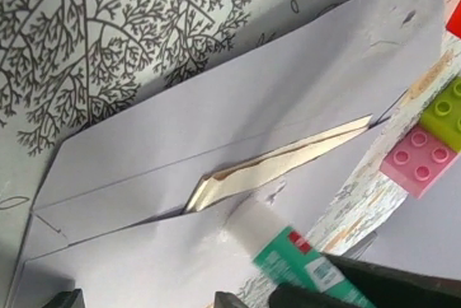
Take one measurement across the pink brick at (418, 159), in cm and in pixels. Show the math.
Real size: about 3.6 cm
Opposite edges: (400, 184), (436, 137)
Apparent size = sqrt((436 - 400)^2 + (184 - 137)^2) = 59 px
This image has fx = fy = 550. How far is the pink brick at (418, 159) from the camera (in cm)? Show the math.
Distance = focal length * real size / apparent size = 550 * 3.6 / 59 = 33.6 cm
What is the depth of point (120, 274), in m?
0.16
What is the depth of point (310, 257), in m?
0.19
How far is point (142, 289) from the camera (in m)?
0.19
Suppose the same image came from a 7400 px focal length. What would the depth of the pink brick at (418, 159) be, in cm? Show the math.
Distance = focal length * real size / apparent size = 7400 * 3.6 / 59 = 451.5 cm
